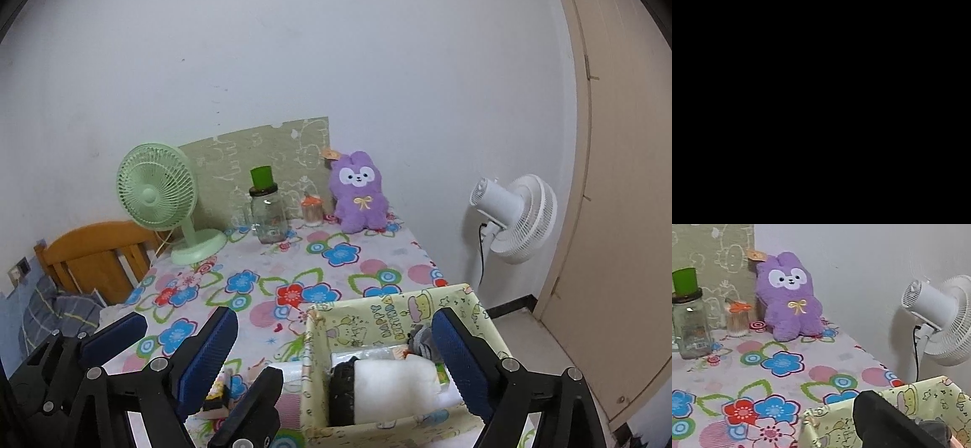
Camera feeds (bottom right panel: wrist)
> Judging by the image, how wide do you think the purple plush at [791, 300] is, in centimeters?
Best guess: 12.3 centimeters.
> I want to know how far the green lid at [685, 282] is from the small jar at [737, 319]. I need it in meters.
That's roughly 0.165 meters.
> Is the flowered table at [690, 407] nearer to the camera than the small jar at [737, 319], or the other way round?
Closer: the flowered table
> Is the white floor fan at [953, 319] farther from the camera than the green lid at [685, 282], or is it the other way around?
The white floor fan is further.
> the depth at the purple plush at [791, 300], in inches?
Somewhere near 24.8 inches.
